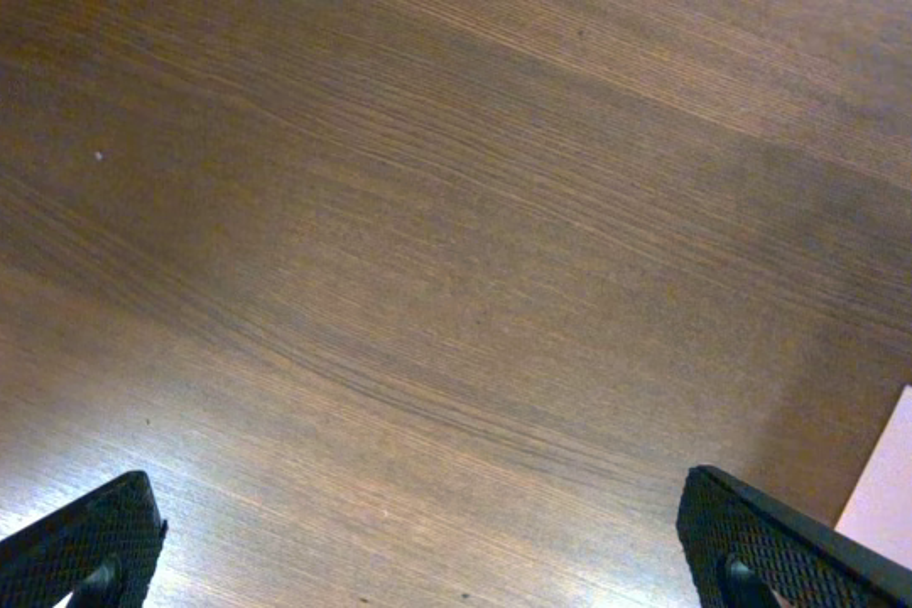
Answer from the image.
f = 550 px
Q1. fingertips—the container at x=911, y=482 distance? No need to be exact. Write numbers in words.
A1. forty centimetres

